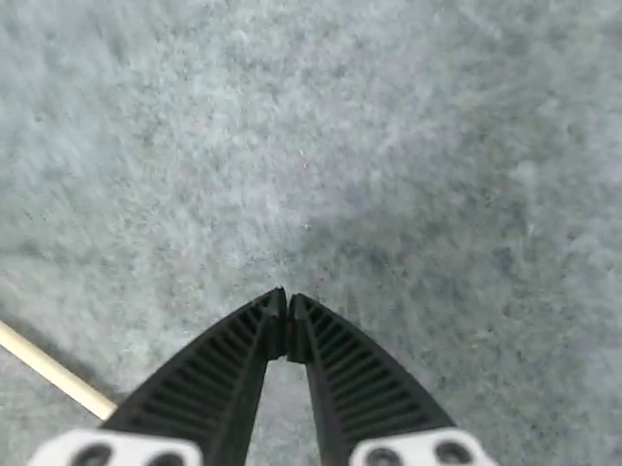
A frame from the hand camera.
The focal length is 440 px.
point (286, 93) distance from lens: 149 millimeters
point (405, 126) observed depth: 144 millimeters
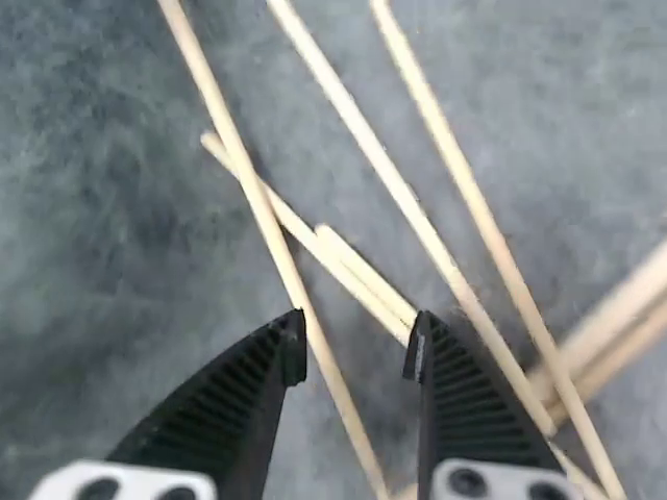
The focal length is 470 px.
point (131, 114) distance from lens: 154 millimeters
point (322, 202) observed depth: 161 millimeters
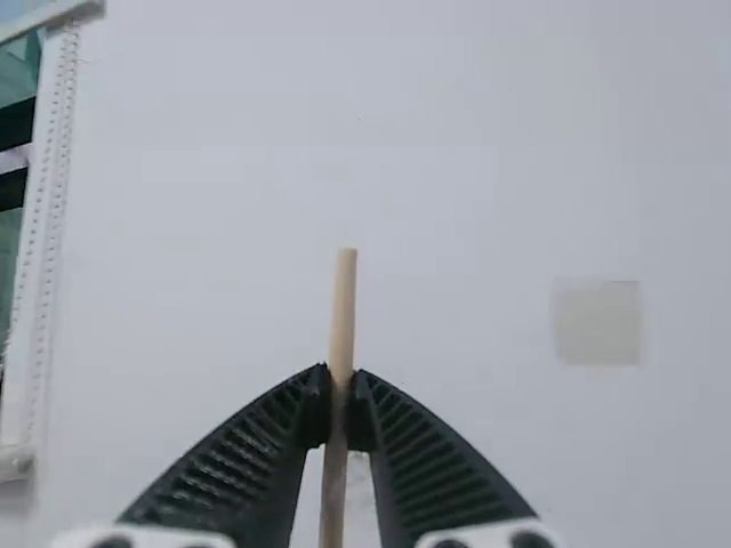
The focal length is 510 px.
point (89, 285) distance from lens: 516 millimeters
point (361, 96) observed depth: 453 millimeters
